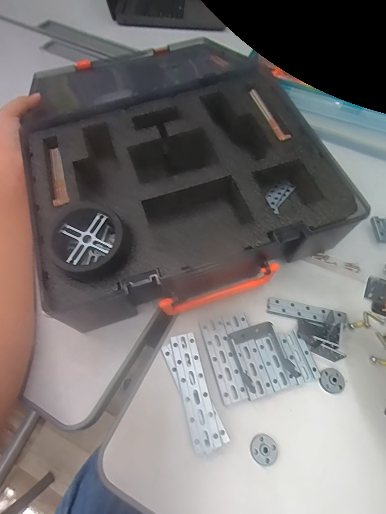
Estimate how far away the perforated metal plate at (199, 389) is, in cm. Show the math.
Edge pixels: (183, 335), (209, 453)
True size ~ 10.8 cm
Size in pixels = sqrt((209 - 183)**2 + (453 - 335)**2) = 121 px
Focal length ~ 290 px
Distance from the camera = focal length * true size / size in pixels = 290 * 10.8 / 121 = 25.9 cm
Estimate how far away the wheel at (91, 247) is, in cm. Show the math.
Edge pixels: (50, 242), (131, 242)
True size ~ 7.1 cm
Size in pixels = 131 - 50 = 81 px
Distance from the camera = focal length * true size / size in pixels = 290 * 7.1 / 81 = 25.4 cm
